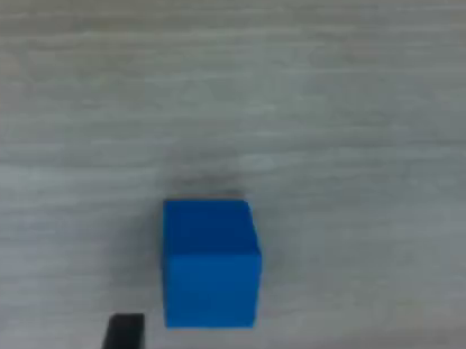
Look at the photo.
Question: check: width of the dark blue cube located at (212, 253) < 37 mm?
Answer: Yep

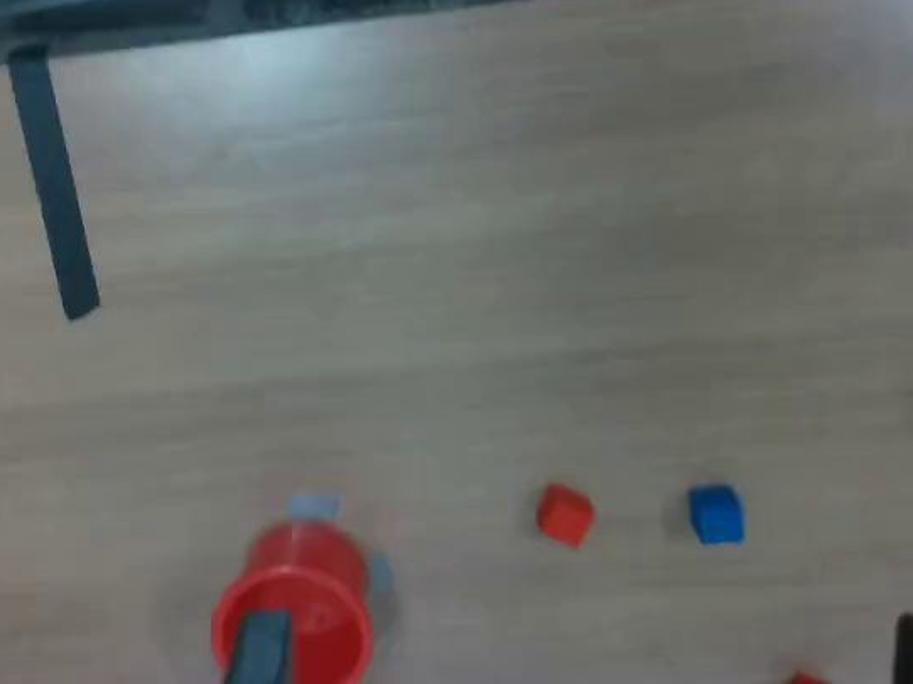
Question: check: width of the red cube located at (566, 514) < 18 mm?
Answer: Nope

